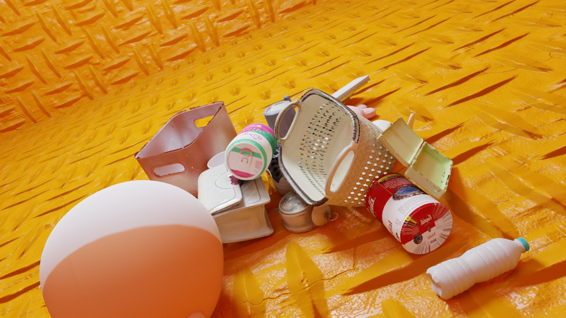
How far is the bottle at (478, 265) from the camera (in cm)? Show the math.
Edge pixels: (431, 287), (527, 243)
Real size: about 14.2 cm
Size in pixels = sqrt((527 - 431)^2 + (287 - 243)^2) = 106 px
Focal length: about 410 px
Distance = focal length * real size / size in pixels = 410 * 14.2 / 106 = 54.9 cm
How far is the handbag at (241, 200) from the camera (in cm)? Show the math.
Edge pixels: (224, 163), (224, 243)
Real size: about 16.3 cm
Size in pixels = 243 - 163 = 80 px
Distance = focal length * real size / size in pixels = 410 * 16.3 / 80 = 83.5 cm
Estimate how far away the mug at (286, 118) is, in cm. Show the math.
Edge pixels: (266, 108), (285, 136)
Real size: about 9.3 cm
Size in pixels = sqrt((285 - 266)^2 + (136 - 108)^2) = 34 px
Distance = focal length * real size / size in pixels = 410 * 9.3 / 34 = 112.1 cm
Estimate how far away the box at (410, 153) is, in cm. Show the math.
Edge pixels: (383, 130), (447, 185)
Real size: about 14.7 cm
Size in pixels = sqrt((447 - 383)^2 + (185 - 130)^2) = 84 px
Distance = focal length * real size / size in pixels = 410 * 14.7 / 84 = 71.8 cm
